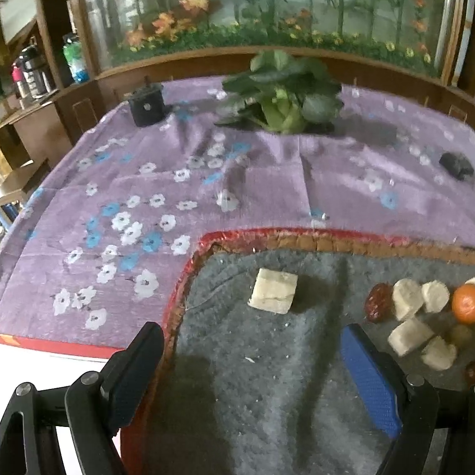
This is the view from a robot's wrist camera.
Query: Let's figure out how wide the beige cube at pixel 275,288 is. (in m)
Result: That'd be about 0.026 meters.
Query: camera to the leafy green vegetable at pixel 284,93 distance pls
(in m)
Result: 0.269 meters from the camera.
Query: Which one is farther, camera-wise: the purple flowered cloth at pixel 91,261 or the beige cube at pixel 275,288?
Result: I'd go with the purple flowered cloth.
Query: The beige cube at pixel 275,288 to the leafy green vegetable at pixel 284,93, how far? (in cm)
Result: About 25.1 centimeters, straight-line.
